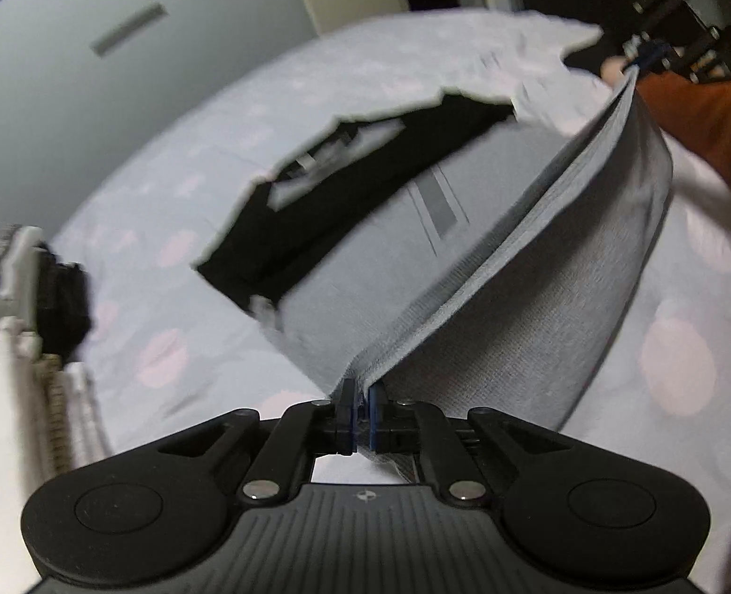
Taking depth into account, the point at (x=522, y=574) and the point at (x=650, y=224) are twenty-nine centimetres apart.
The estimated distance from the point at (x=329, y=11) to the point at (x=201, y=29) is eighty-seven centimetres.
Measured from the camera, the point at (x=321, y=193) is thirty-six centimetres away.
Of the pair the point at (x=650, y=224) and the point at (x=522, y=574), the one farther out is the point at (x=650, y=224).
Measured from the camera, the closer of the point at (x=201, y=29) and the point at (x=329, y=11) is the point at (x=201, y=29).
